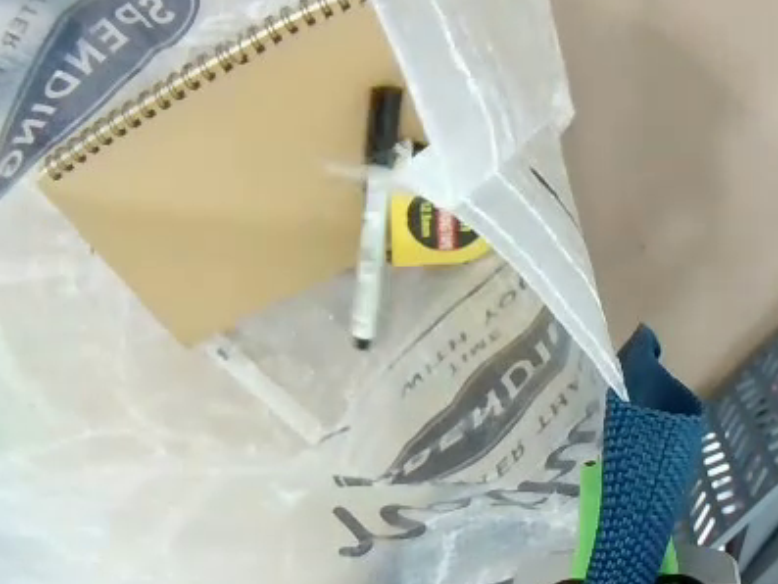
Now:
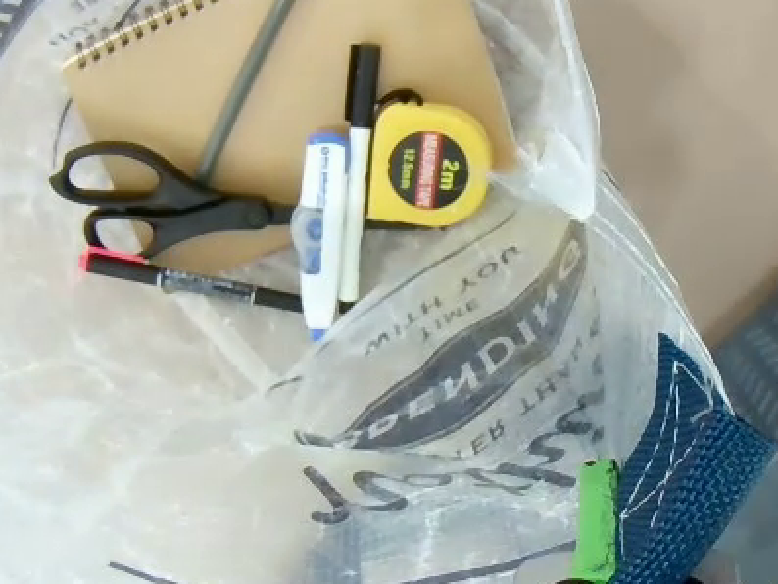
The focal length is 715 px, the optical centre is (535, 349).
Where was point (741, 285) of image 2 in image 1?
[774, 291]
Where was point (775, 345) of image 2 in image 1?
out of view
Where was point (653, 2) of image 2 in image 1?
[657, 20]
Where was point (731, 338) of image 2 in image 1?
[768, 344]
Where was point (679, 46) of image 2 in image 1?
[687, 60]
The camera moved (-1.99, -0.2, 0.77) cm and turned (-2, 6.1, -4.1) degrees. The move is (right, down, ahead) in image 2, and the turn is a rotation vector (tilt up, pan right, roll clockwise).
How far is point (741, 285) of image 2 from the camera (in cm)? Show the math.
In image 1: (774, 291)
Lens distortion: too large to triangulate
Estimated depth ≈ 38.2 cm
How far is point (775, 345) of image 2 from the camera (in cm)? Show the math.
In image 1: out of view, so can't triangulate
Estimated depth ≈ 35.0 cm
